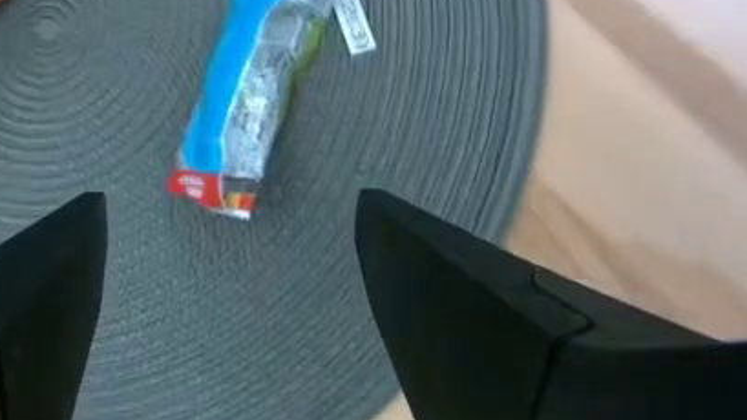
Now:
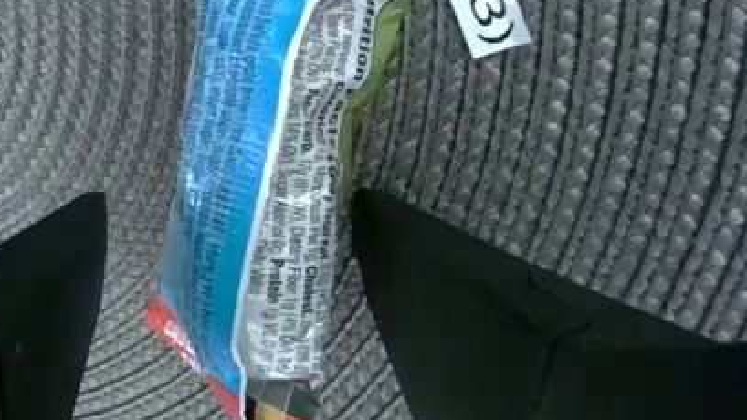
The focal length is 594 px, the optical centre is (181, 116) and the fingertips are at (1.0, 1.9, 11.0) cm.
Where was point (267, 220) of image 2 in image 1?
[247, 89]
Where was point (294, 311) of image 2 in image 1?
[252, 136]
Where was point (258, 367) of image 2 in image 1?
[230, 167]
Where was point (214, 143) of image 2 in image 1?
[228, 58]
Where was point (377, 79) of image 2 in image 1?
[306, 60]
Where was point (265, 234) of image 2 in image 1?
[245, 95]
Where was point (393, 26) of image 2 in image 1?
[314, 29]
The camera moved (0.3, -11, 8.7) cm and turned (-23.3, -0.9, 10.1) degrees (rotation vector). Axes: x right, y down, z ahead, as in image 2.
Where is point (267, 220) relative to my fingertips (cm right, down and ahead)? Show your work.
In image 1: (247, 89)
Lens distortion: small
With the camera's turn undone = (247, 89) rotated by (23.3, 0.9, -10.1) degrees = (235, -186)
Shift in y = -186 - 220 = -406 px
Pixels from centre = -186 - 116 = -302 px
Depth = (focal length · move down - pixels from centre · move ahead) / shift = (594 · (-11) - (-302) · 8.7) / (-406) = (-6534 - (-2627.4)) / (-406) = -3906.6 / (-406) = 9.6 cm
Right of the camera = (x - centre x) · depth / focal length = (267 - 181) · 9.6 / 594 = 1.4 cm
Down from the camera = (y - centre y) · depth / focal length = (220 - 116) · 9.6 / 594 = 1.7 cm
Offset = (right, down, depth) - fingertips = (1.4, 1.7, 9.6) - (1.0, 1.9, 11.0) = (0.4, -0.2, -1.4) cm
Between the fingers? yes
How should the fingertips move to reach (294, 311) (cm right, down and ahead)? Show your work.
In image 1: (252, 136)
Lens distortion: small
With the camera's turn undone = (252, 136) rotated by (23.3, 0.9, -10.1) degrees = (247, -131)
Shift in y = -131 - 311 = -442 px
Pixels from centre = -131 - 116 = -247 px
Depth = (focal length · move down - pixels from centre · move ahead) / shift = (594 · (-11) - (-247) · 8.7) / (-442) = (-6534 - (-2148.9)) / (-442) = -4385.1 / (-442) = 9.9 cm
Right of the camera = (x - centre x) · depth / focal length = (294 - 181) · 9.9 / 594 = 1.9 cm
Down from the camera = (y - centre y) · depth / focal length = (311 - 116) · 9.9 / 594 = 3.2 cm
Offset = (right, down, depth) - fingertips = (1.9, 3.2, 9.9) - (1.0, 1.9, 11.0) = (0.9, 1.3, -1.1) cm
Between the fingers? yes
